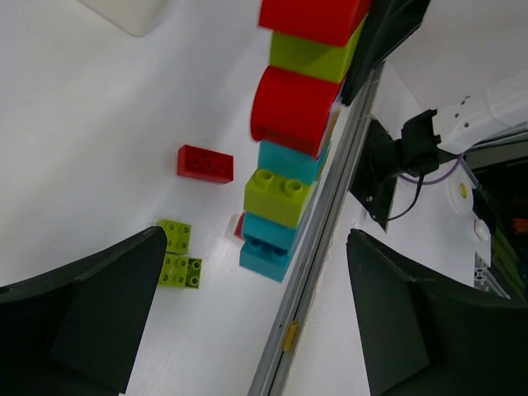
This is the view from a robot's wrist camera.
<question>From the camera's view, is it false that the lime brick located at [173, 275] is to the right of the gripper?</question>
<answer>Yes.</answer>
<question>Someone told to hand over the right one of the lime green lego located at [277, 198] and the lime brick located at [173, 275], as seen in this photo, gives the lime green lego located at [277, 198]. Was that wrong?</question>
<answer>No.</answer>
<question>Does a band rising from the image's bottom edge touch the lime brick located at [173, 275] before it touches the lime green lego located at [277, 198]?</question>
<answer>Yes.</answer>
